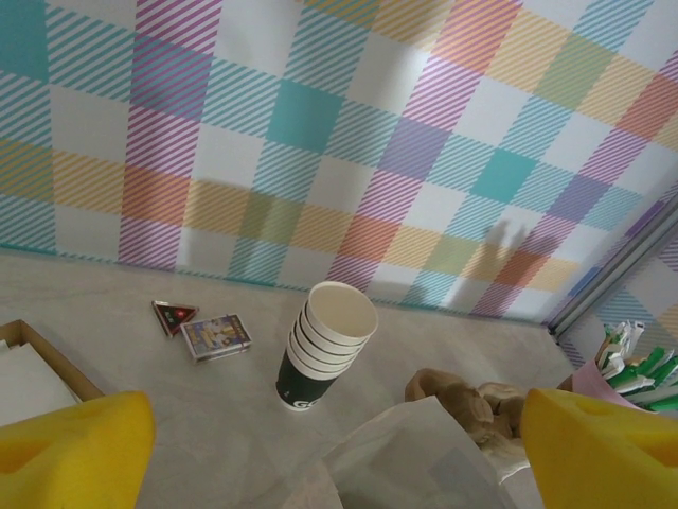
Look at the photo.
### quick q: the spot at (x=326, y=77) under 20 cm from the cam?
no

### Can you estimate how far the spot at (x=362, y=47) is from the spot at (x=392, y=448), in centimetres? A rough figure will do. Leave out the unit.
46

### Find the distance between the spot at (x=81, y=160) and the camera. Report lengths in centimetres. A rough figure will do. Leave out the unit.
56

